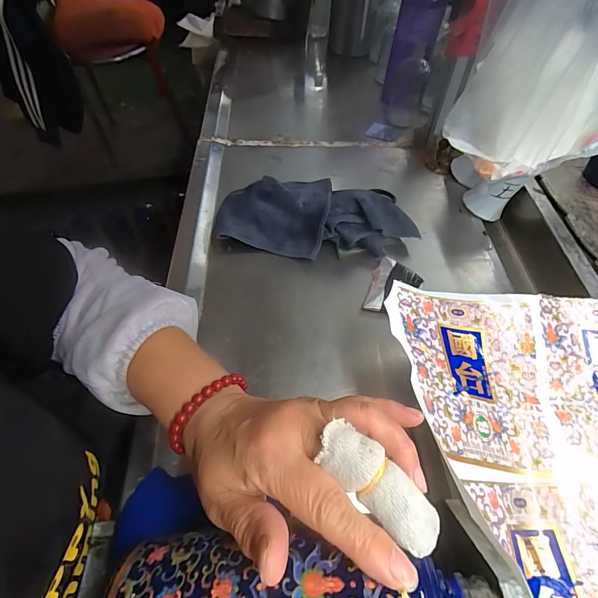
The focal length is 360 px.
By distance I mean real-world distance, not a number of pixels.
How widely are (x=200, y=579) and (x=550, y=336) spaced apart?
0.331 meters

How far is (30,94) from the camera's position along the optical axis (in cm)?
126.3

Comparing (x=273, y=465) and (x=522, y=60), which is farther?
(x=522, y=60)

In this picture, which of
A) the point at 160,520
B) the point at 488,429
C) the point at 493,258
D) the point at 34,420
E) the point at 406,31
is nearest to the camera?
the point at 34,420

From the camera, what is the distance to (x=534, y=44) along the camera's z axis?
249 millimetres

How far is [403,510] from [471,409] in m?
0.148

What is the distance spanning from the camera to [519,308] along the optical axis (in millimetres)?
331

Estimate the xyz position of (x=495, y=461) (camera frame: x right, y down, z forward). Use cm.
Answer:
(14.7, 12.1, 26.9)

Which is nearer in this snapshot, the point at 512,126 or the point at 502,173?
the point at 512,126

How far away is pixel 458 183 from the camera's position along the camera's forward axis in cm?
55.9

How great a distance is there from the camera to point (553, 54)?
0.824 feet

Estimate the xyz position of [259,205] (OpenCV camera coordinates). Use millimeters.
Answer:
(-52, -122, 469)

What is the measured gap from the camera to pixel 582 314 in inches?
13.51

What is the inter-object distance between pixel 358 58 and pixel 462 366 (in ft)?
2.605

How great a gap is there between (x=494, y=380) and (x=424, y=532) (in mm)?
188

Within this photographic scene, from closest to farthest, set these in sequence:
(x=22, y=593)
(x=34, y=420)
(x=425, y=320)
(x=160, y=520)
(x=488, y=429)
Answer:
(x=22, y=593)
(x=34, y=420)
(x=160, y=520)
(x=488, y=429)
(x=425, y=320)

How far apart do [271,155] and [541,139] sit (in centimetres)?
41.5

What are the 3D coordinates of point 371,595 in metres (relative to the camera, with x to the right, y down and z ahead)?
(0.032, 0.128, 0.156)

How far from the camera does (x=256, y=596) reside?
0.538 feet

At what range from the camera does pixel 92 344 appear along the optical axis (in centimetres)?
26.5

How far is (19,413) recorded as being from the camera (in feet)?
0.687

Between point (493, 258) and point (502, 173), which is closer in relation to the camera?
point (502, 173)

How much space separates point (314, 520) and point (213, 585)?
0.200ft
